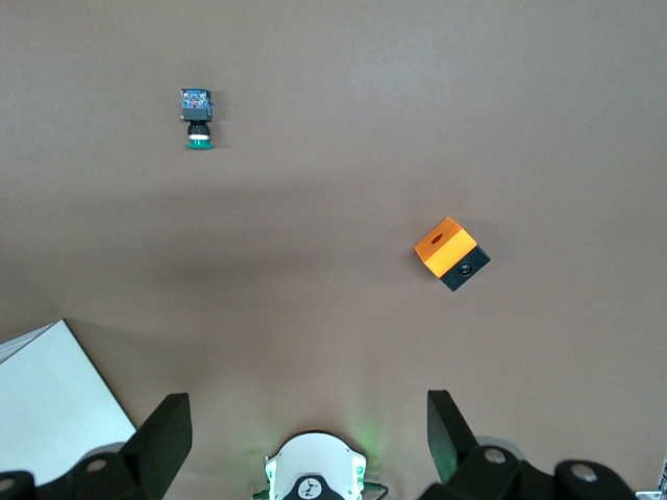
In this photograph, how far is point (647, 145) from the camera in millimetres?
592

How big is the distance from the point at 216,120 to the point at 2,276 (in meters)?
0.434

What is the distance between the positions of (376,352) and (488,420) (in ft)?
0.850

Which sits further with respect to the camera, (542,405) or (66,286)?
(542,405)

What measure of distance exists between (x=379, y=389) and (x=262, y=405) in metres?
0.214

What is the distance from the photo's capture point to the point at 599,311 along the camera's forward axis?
26.65 inches

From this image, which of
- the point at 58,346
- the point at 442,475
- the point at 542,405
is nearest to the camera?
the point at 442,475

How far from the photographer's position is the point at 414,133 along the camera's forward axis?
1.915 ft

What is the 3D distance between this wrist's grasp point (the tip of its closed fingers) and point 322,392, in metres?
0.588

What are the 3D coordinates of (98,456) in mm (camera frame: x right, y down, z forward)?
(-63, 55, 106)

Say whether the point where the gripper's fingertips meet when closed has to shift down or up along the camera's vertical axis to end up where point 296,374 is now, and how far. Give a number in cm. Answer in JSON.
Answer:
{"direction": "down", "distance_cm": 15.6}

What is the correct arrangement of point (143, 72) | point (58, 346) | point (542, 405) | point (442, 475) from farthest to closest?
point (542, 405) > point (58, 346) > point (143, 72) > point (442, 475)

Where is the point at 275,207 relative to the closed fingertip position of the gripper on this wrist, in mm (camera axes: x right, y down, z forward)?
(-81, -126, 451)

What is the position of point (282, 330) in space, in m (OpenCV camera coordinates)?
(-0.089, 0.133, 0.680)

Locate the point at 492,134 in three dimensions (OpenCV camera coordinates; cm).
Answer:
(22.8, -17.0, 58.6)

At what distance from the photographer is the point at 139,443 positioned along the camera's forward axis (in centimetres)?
11.5

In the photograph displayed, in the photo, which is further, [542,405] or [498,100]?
[542,405]

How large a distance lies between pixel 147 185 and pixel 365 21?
0.390 meters

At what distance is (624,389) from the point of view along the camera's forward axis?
2.383ft

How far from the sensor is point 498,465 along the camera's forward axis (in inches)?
3.94

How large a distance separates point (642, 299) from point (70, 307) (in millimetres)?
953

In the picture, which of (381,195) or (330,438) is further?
(330,438)

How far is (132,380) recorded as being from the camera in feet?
2.311

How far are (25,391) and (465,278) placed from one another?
629 mm

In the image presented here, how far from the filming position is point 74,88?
1.830 feet

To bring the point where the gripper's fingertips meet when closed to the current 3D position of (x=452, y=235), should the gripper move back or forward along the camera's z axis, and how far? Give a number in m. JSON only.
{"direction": "forward", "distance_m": 0.394}

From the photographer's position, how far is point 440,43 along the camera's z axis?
21.54 inches
